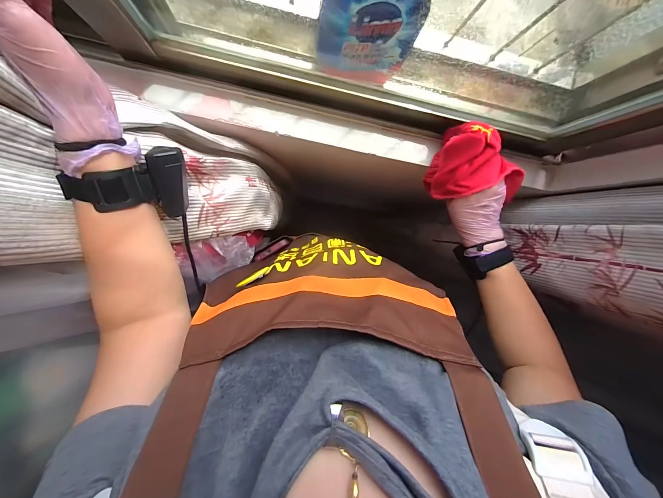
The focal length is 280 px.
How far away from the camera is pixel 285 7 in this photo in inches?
15.87

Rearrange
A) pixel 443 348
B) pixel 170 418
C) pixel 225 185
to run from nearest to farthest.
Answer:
1. pixel 170 418
2. pixel 443 348
3. pixel 225 185

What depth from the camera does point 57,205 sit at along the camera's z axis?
0.253 meters

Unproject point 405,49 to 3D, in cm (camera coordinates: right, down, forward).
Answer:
(9.6, -25.8, 36.3)

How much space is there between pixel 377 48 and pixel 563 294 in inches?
17.05

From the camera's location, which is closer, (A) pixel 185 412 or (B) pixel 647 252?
(A) pixel 185 412

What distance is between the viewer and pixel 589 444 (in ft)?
0.684

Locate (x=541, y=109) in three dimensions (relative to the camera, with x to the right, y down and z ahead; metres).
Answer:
(0.366, -0.243, 0.488)

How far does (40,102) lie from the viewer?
221 mm

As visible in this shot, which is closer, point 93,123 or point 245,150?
point 93,123

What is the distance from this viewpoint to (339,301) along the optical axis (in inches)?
9.76

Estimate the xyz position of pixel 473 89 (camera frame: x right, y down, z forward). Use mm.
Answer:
(234, -263, 462)

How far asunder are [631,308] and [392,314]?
0.996 feet

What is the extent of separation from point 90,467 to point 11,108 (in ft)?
0.867

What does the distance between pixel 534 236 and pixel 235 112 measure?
19.77 inches

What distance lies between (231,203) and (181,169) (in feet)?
0.413

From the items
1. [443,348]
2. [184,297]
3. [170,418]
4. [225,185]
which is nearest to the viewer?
[170,418]

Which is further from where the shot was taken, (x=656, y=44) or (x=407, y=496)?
(x=656, y=44)

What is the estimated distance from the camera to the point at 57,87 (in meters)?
0.215

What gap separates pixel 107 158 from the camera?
0.256 metres

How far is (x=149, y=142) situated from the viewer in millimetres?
308

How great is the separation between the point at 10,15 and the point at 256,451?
0.324m

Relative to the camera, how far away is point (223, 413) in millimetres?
180
